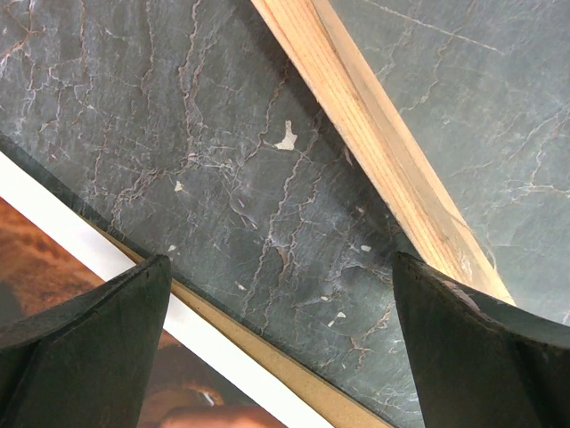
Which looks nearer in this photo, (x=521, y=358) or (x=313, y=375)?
(x=521, y=358)

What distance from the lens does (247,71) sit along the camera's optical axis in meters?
0.14

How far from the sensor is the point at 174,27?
13.3 centimetres

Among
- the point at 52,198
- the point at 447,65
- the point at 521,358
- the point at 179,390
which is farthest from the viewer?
the point at 179,390

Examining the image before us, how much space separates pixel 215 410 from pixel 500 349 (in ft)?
0.47

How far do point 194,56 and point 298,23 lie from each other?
0.132 feet

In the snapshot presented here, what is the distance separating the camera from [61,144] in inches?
5.86

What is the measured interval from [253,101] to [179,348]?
109 millimetres

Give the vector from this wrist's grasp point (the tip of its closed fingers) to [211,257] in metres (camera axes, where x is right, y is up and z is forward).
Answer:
(-0.028, 0.001, 0.009)

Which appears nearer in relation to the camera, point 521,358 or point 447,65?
point 521,358

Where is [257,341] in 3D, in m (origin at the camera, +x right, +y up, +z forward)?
(-0.012, -0.055, 0.166)

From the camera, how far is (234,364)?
0.17 m

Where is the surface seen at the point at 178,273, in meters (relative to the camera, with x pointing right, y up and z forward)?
(-0.045, -0.025, 0.161)

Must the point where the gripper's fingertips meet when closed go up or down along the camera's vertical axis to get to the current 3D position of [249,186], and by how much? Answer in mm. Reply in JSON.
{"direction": "up", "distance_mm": 29}

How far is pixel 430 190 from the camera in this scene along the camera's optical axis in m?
0.14

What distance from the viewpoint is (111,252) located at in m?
0.16

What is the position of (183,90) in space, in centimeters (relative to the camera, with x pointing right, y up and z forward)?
(-3.7, 4.5, 13.9)

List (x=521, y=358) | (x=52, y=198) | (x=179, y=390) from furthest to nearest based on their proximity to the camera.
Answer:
1. (x=179, y=390)
2. (x=52, y=198)
3. (x=521, y=358)

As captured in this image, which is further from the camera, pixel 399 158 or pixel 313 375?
pixel 313 375

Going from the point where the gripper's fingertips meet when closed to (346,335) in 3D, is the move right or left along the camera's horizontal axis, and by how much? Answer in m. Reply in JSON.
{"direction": "right", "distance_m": 0.028}

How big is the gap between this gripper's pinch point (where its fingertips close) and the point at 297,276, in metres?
0.01

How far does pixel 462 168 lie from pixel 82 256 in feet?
0.50

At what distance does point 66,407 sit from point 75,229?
9.3cm

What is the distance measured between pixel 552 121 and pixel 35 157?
0.19 m

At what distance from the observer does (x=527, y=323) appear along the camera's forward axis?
3.23 inches

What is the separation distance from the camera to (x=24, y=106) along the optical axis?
0.478 feet

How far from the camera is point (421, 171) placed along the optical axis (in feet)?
0.45
